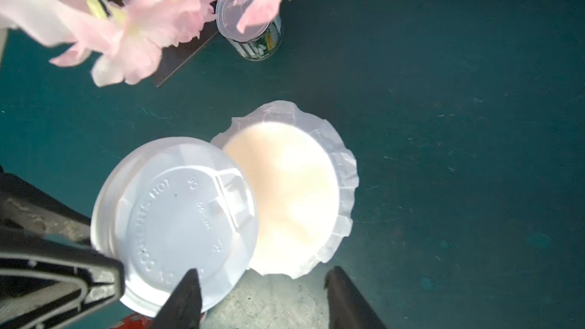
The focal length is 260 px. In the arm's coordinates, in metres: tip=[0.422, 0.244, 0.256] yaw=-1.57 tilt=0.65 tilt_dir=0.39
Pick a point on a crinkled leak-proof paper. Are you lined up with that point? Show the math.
Crinkled leak-proof paper: at (282, 111)
Spot straight below the gripper: (292, 243)
Error right in the picture ≈ -0.006 m
Error up in the picture ≈ 0.083 m
Picture right, in the arm's axes = (cos(yaw), sin(yaw)) = (cos(-1.57), sin(-1.57)) = (0.001, -1.000)
Picture up, in the arm's axes = (-sin(yaw), cos(yaw)) = (1.000, 0.001)
Move = error right × picture right + error up × picture up = -0.006 × (0.001, -1.000) + 0.083 × (1.000, 0.001) = (0.083, 0.006) m
New position = tip + move = (0.422, 0.244) + (0.083, 0.006) = (0.505, 0.250) m
Length of the move = √(0.083² + 0.006²) = 0.083 m
Lined up (within 0.02 m)? 0.083 ≥ 0.02, so no
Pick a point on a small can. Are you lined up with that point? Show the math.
Small can: at (256, 43)
Spot straight below the gripper: (292, 243)
Error right in the picture ≈ -0.060 m
Error up in the picture ≈ 0.196 m
Picture right, in the arm's axes = (cos(yaw), sin(yaw)) = (cos(-1.57), sin(-1.57)) = (0.001, -1.000)
Picture up, in the arm's axes = (-sin(yaw), cos(yaw)) = (1.000, 0.001)
Move = error right × picture right + error up × picture up = -0.060 × (0.001, -1.000) + 0.196 × (1.000, 0.001) = (0.196, 0.060) m
New position = tip + move = (0.422, 0.244) + (0.196, 0.060) = (0.618, 0.304) m
Length of the move = √(0.196² + 0.060²) = 0.205 m
Lined up (within 0.02 m)? 0.205 ≥ 0.02, so no
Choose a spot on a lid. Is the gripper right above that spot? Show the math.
Lid: at (175, 220)
Spot straight below the gripper: (292, 243)
Error right in the picture ≈ -0.048 m
Error up in the picture ≈ 0.020 m
Picture right, in the arm's axes = (cos(yaw), sin(yaw)) = (cos(-1.57), sin(-1.57)) = (0.001, -1.000)
Picture up, in the arm's axes = (-sin(yaw), cos(yaw)) = (1.000, 0.001)
Move = error right × picture right + error up × picture up = -0.048 × (0.001, -1.000) + 0.020 × (1.000, 0.001) = (0.020, 0.048) m
New position = tip + move = (0.422, 0.244) + (0.020, 0.048) = (0.442, 0.292) m
Length of the move = √(0.020² + 0.048²) = 0.052 m
Lined up (within 0.02 m)? 0.052 ≥ 0.02, so no
